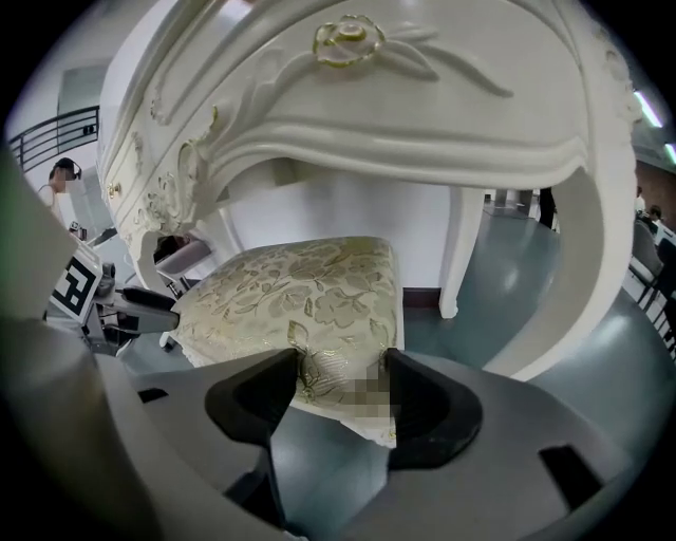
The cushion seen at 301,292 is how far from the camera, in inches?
4.9 inches
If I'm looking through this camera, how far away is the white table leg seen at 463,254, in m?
0.376 meters
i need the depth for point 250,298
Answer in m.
0.127 meters
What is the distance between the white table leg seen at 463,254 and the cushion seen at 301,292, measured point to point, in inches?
18.1 inches
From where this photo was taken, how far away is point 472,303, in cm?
54.1 centimeters
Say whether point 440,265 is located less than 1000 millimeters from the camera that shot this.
yes
